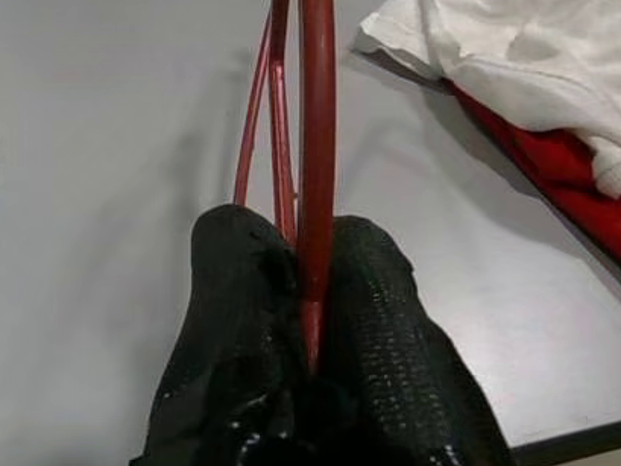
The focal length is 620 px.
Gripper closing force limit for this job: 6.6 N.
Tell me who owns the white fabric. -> The photo can't show who owns the white fabric.
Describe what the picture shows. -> Two black gripper fingers hold a thin red object with several bars above a light grey surface, with white and red fabric lying at the upper right.
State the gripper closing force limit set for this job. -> The gripper closing force limit is 6.6 N.
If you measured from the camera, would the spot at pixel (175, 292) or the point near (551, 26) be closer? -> The spot at pixel (175, 292).
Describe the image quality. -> Slightly soft and grainy.
